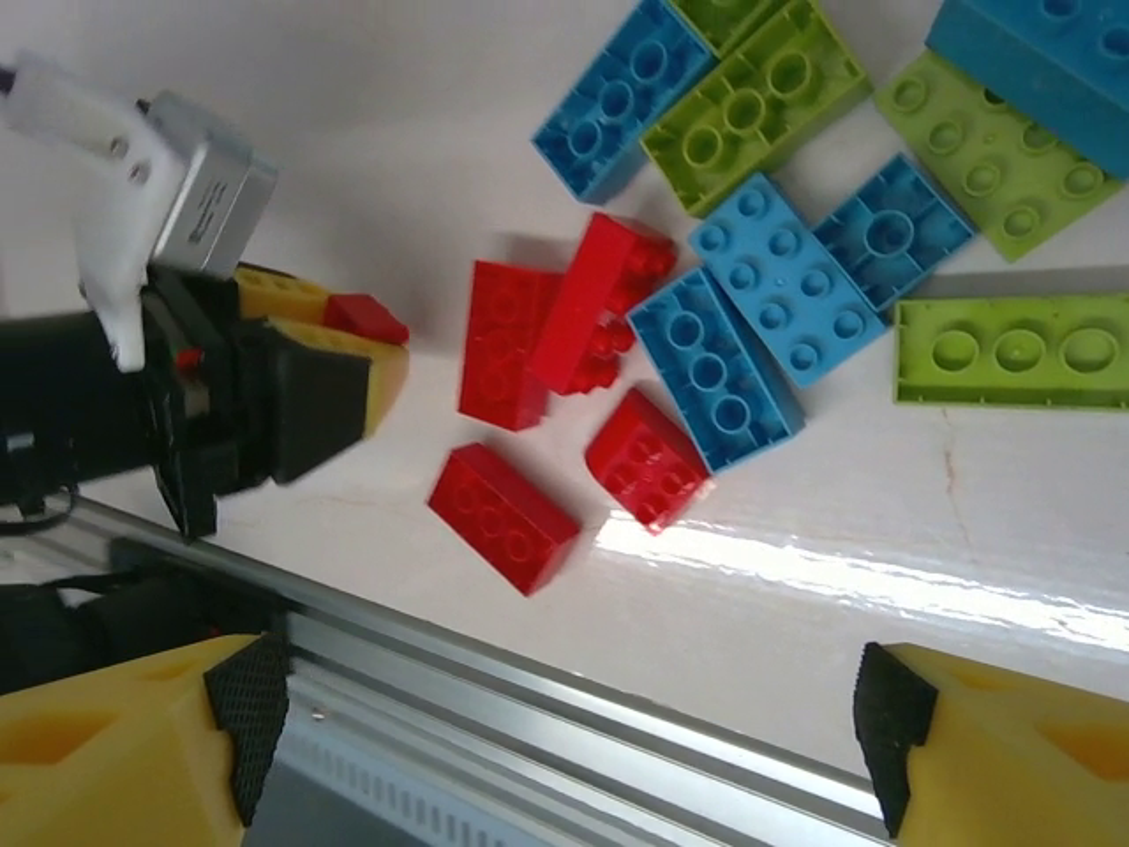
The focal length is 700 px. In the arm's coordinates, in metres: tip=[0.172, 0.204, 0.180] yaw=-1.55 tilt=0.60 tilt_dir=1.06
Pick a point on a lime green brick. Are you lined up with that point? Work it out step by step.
Lime green brick: pixel (1009, 352)
Going straight down, the gripper lands at: (823, 447)
Offset right in the image ≈ 0.051 m
Offset up in the image ≈ 0.036 m
Image right, in the arm's axes = (cos(yaw), sin(yaw)) = (cos(-1.55), sin(-1.55)) = (0.021, -1.000)
Image up, in the arm's axes = (-sin(yaw), cos(yaw)) = (1.000, 0.021)
Move = offset right * image right + offset up * image up = 0.051 * (0.021, -1.000) + 0.036 * (1.000, 0.021) = (0.037, -0.050) m
Goal = tip + move = (0.172, 0.204) + (0.037, -0.050) = (0.209, 0.154) m
Distance to move = sqrt(0.037^2 + (-0.050)^2) = 0.062 m
Lined up (within 0.02 m)? 0.062 >= 0.02, so no
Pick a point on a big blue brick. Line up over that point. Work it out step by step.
Big blue brick: pixel (778, 274)
Going straight down, the gripper lands at: (823, 447)
Offset right in the image ≈ -0.013 m
Offset up in the image ≈ 0.057 m
Image right, in the arm's axes = (cos(yaw), sin(yaw)) = (cos(-1.55), sin(-1.55)) = (0.021, -1.000)
Image up, in the arm's axes = (-sin(yaw), cos(yaw)) = (1.000, 0.021)
Move = offset right * image right + offset up * image up = -0.013 * (0.021, -1.000) + 0.057 * (1.000, 0.021) = (0.057, 0.014) m
Goal = tip + move = (0.172, 0.204) + (0.057, 0.014) = (0.229, 0.218) m
Distance to move = sqrt(0.057^2 + 0.014^2) = 0.059 m
Lined up before moving (within 0.02 m)? 0.059 >= 0.02, so no
